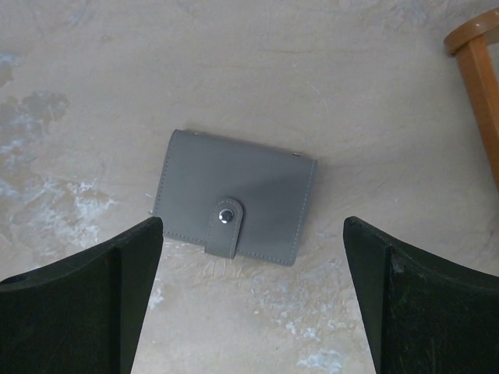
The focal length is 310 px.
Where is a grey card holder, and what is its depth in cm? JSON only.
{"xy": [232, 198], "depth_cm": 21.2}
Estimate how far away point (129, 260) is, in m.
0.110
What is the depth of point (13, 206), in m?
0.240
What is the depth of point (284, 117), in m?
0.228
